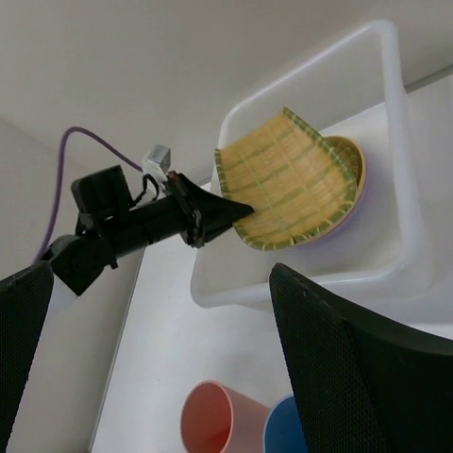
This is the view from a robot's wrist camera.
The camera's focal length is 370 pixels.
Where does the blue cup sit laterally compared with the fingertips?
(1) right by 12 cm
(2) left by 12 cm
1
